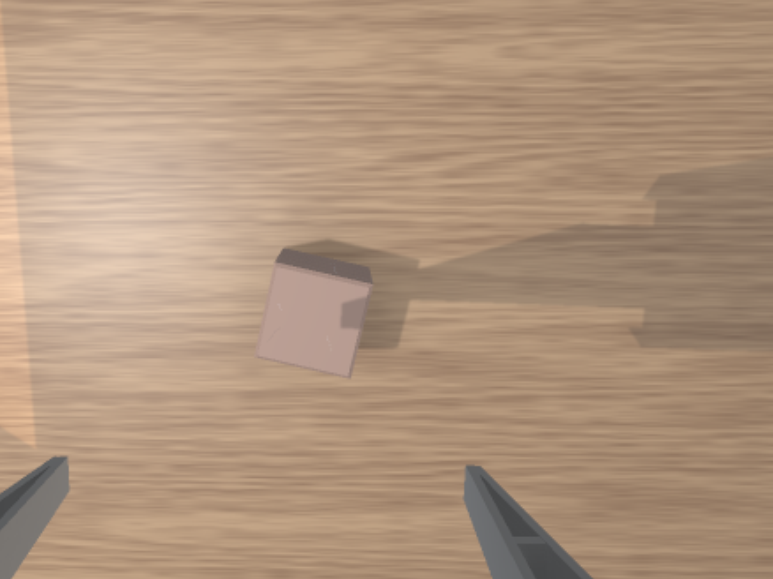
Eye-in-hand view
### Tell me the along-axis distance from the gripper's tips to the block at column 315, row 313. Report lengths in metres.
0.103m

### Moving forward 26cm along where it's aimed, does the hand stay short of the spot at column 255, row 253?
No

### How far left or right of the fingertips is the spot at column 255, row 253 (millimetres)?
Left 17mm

